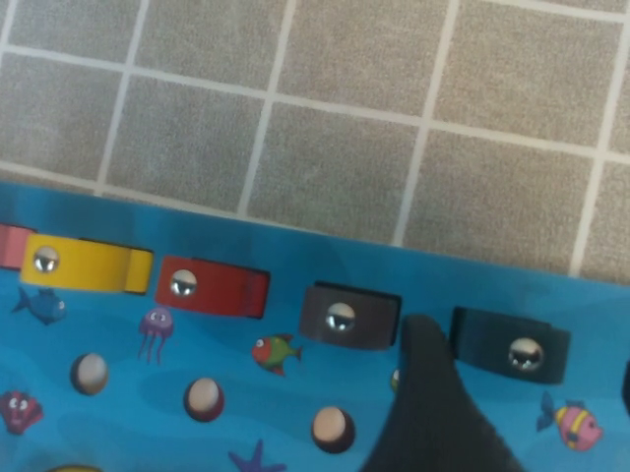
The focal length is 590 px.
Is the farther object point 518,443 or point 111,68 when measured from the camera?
point 111,68

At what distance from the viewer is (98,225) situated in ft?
0.601

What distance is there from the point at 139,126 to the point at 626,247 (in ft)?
0.491

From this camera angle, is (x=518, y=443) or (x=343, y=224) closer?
(x=518, y=443)

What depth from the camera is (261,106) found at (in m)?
0.188

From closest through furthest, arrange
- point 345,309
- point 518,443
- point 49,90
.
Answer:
point 345,309, point 518,443, point 49,90

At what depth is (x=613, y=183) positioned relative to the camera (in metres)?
0.165

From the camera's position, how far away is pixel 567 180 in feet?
0.550

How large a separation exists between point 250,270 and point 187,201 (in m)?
0.042

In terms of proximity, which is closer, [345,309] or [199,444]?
[345,309]

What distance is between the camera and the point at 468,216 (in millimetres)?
172

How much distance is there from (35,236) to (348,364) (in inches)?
3.51

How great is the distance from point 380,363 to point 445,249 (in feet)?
0.124

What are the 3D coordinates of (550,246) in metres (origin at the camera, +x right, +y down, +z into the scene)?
(0.068, 0.001, 0.167)

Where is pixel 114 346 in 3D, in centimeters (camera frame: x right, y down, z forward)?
(-5.8, 3.2, 18.1)

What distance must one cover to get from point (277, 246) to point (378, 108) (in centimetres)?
5.2

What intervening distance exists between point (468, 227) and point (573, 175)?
0.032 metres

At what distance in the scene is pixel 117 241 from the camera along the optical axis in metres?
0.182

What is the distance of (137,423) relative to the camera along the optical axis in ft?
0.585

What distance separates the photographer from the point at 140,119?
0.638ft

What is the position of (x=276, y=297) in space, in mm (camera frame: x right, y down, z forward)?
(-9, 16, 173)

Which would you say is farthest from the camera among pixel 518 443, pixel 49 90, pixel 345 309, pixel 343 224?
pixel 49 90

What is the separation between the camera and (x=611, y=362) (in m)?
0.156
